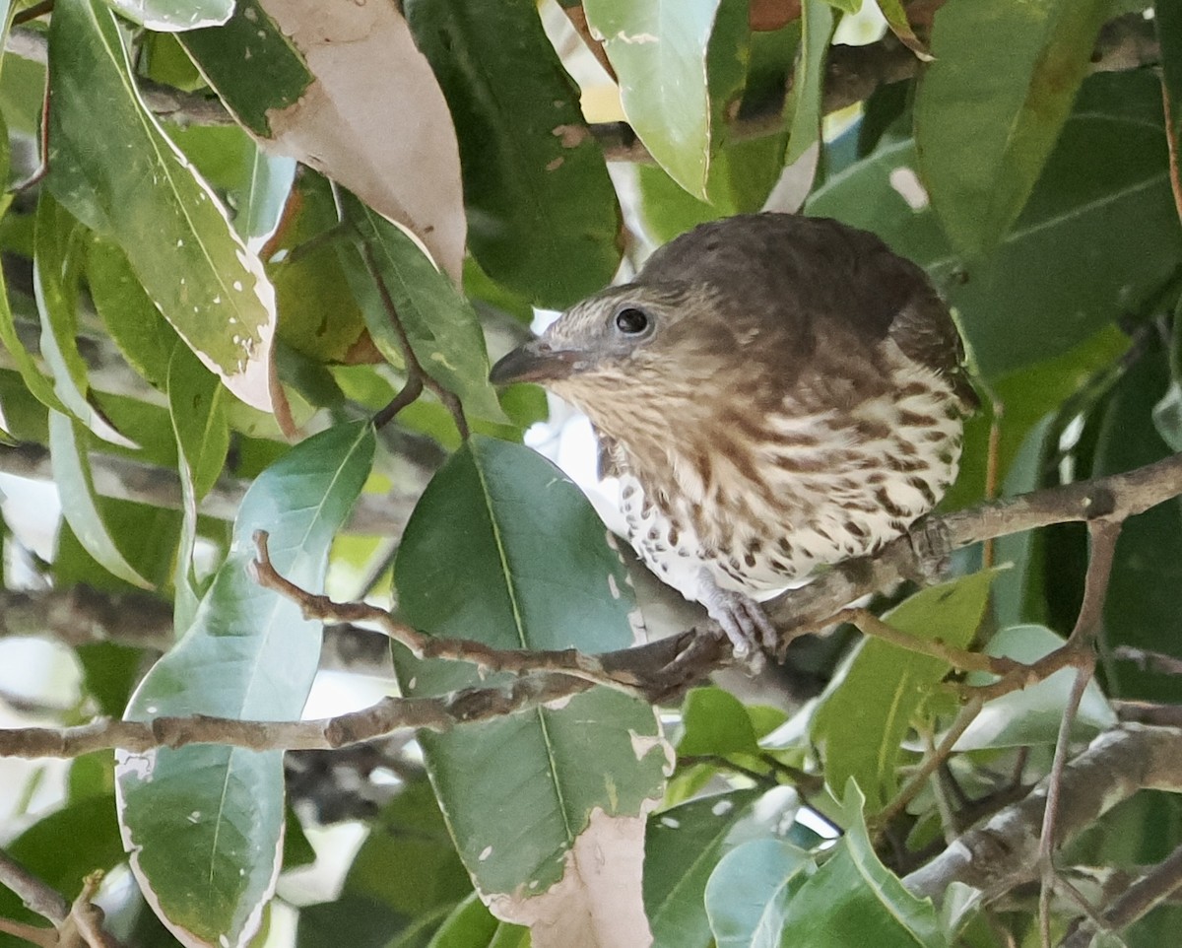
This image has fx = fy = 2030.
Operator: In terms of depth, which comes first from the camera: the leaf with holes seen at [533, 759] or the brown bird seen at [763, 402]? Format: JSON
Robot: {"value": "leaf with holes"}
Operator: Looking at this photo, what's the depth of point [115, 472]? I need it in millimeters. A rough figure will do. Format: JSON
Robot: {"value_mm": 599}
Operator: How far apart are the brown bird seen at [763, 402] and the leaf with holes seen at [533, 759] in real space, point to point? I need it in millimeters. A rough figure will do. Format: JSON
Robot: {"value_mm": 155}
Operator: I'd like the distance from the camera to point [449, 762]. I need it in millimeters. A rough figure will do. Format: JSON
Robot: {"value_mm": 462}
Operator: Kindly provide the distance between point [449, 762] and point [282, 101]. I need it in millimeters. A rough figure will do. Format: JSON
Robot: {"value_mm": 153}
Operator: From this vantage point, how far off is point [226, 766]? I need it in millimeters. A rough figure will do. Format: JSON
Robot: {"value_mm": 451}
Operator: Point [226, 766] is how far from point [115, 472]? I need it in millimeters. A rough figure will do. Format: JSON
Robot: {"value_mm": 172}
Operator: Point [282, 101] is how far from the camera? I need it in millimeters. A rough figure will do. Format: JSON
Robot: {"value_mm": 418}
